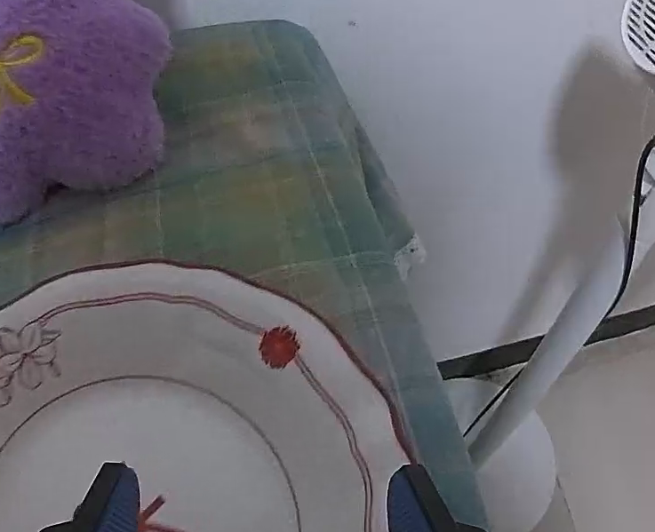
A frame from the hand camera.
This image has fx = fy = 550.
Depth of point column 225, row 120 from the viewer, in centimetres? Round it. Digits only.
27
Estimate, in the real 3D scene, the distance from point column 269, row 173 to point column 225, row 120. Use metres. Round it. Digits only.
0.05
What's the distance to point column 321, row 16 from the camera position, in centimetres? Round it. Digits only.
37
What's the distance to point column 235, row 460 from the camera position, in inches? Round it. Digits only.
6
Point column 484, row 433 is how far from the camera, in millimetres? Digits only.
715
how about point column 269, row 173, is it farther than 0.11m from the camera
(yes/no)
Yes.
